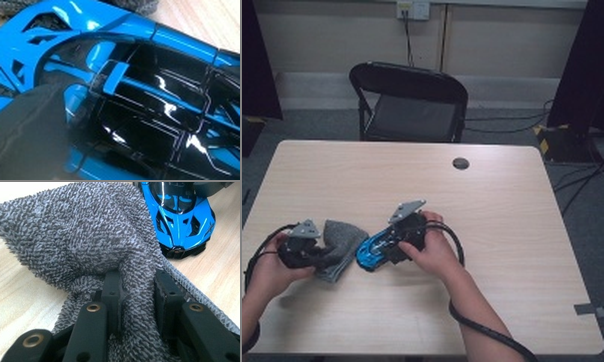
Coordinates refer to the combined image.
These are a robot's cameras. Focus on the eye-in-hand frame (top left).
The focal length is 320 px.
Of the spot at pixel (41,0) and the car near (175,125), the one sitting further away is the spot at pixel (41,0).
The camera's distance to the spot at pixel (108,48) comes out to 4.0 in.
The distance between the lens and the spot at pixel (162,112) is 3.4 in.
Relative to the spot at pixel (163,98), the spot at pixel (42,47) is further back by 0.8 in.
